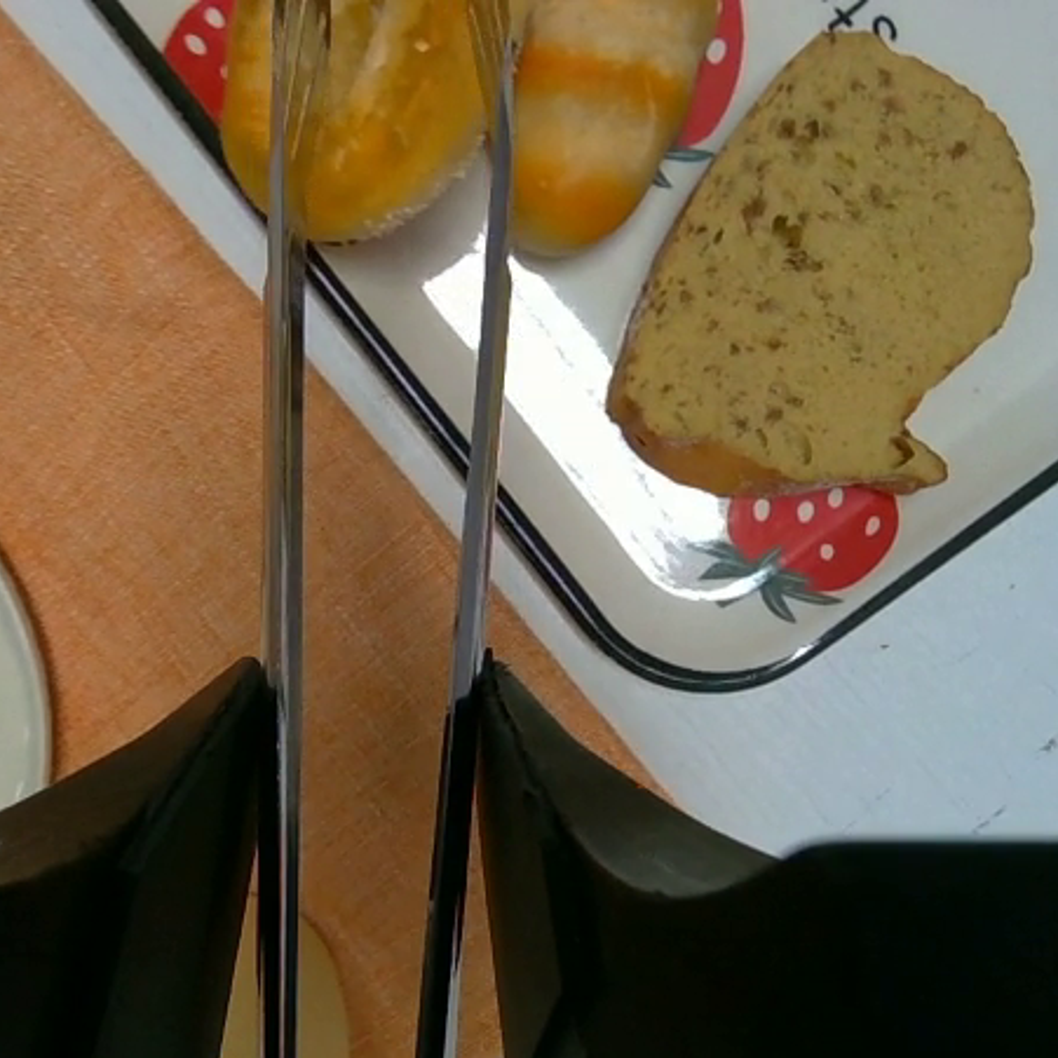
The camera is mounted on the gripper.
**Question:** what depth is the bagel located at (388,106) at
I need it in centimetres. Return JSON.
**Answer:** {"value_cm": 21.0}

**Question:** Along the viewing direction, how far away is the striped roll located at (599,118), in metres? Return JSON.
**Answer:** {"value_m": 0.230}

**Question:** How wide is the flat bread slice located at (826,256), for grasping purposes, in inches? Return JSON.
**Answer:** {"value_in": 3.4}

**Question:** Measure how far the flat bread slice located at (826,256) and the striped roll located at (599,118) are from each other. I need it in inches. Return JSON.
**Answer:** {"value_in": 2.7}

